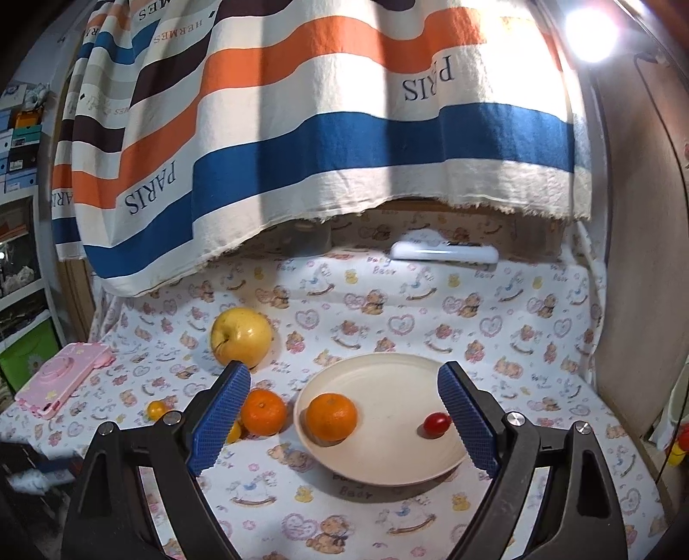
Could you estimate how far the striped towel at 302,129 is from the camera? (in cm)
About 25 centimetres.
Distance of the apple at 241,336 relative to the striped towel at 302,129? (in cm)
About 26 centimetres.
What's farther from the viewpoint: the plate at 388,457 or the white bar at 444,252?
The white bar.
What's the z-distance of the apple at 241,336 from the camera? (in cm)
About 33 centimetres.
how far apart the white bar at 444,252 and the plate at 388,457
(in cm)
About 24 centimetres.
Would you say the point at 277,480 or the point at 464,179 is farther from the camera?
The point at 464,179.
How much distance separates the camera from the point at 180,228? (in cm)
About 31 centimetres.
